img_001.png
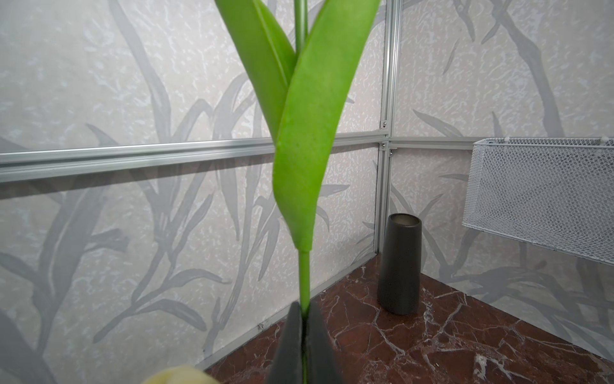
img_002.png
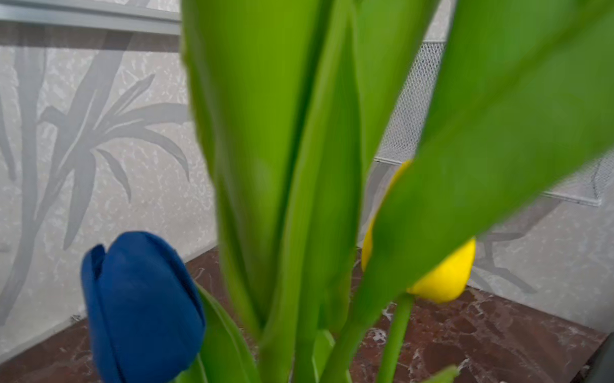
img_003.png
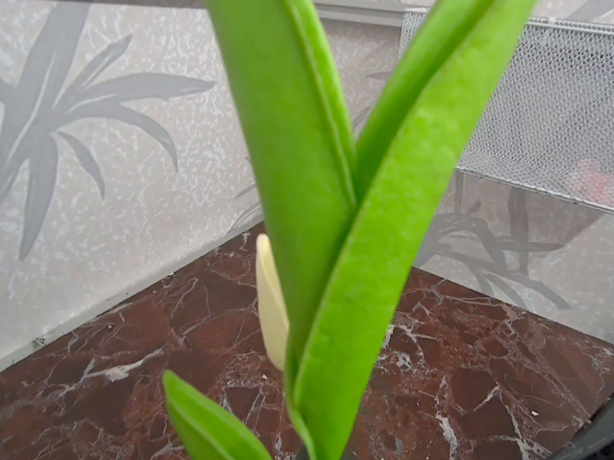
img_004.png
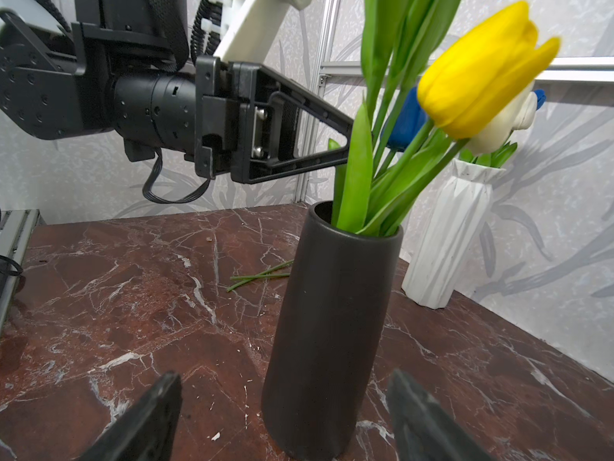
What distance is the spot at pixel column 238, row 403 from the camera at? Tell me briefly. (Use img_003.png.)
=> Maybe 17.2 inches.
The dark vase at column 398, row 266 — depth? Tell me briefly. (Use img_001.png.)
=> Depth: 19.0 inches.
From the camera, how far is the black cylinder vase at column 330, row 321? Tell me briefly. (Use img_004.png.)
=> The black cylinder vase at column 330, row 321 sits about 7.3 inches away.
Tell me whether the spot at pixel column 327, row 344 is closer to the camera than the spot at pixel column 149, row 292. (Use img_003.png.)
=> yes
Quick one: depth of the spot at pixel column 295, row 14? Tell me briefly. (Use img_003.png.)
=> About 2.5 inches.
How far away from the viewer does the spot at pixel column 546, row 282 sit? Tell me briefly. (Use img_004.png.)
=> Its depth is about 20.2 inches.
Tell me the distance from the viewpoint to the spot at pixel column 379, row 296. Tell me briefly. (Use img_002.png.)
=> Approximately 3.1 inches.
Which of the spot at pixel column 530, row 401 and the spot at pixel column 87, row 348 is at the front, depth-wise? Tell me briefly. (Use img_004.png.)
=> Should be the spot at pixel column 87, row 348.
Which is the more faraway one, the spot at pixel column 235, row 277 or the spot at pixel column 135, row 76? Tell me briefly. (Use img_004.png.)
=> That would be the spot at pixel column 235, row 277.
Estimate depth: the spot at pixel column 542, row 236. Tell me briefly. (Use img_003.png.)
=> I'd estimate 24.3 inches.
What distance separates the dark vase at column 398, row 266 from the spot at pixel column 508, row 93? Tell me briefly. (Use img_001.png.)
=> Roughly 17.3 inches.
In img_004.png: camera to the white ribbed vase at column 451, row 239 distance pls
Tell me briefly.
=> It's 17.9 inches away.
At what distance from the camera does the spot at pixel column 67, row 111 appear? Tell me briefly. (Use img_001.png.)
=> Maybe 10.8 inches.
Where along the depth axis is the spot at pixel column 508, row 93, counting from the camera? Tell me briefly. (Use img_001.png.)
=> Roughly 19.1 inches from the viewpoint.
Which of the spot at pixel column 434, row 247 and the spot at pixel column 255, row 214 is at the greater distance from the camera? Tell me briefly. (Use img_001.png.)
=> That's the spot at pixel column 434, row 247.
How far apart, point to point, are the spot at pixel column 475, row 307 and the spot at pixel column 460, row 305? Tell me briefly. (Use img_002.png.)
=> About 0.9 inches.
